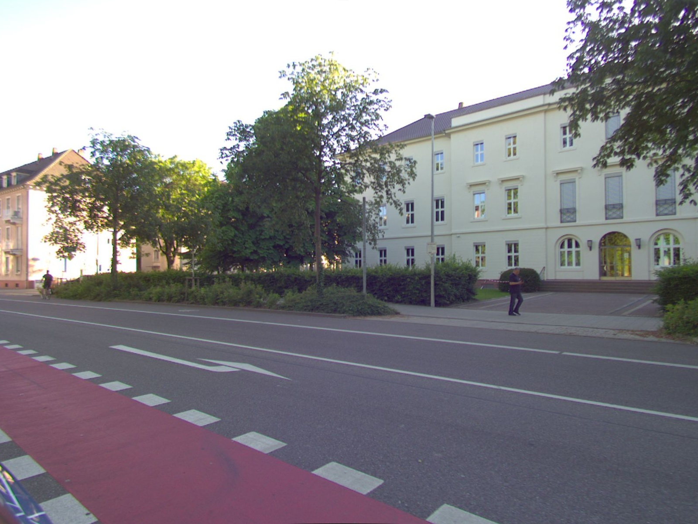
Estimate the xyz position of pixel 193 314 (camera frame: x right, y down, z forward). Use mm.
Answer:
(-6221, 2032, 17415)

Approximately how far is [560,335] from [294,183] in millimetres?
10412

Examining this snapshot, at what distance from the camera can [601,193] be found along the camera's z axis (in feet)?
96.4

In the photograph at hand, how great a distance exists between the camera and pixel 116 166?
26.2 meters

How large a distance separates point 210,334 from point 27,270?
49.0m

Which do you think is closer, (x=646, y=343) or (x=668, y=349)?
(x=668, y=349)

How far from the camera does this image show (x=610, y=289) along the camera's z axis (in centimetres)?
2639

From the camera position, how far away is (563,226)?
30.8 meters

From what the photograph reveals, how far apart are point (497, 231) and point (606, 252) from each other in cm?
765

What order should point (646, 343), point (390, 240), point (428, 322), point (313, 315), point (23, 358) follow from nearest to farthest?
point (23, 358)
point (646, 343)
point (428, 322)
point (313, 315)
point (390, 240)

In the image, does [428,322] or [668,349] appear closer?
[668,349]

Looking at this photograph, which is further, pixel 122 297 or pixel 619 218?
pixel 619 218

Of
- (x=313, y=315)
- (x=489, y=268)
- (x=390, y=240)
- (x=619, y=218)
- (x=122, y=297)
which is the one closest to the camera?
(x=313, y=315)

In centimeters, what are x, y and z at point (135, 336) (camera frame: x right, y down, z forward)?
(-505, 172, 1024)

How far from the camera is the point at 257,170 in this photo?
16.4 meters

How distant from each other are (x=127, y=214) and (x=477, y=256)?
2575 cm

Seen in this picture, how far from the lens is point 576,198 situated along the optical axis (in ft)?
99.6

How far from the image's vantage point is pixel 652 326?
40.9ft

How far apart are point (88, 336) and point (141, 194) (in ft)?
60.9

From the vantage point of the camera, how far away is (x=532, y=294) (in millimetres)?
26908

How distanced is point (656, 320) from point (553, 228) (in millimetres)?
18691

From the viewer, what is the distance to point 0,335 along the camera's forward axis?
35.8ft

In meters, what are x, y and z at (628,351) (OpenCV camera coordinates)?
(5.41, 1.67, 8.46)
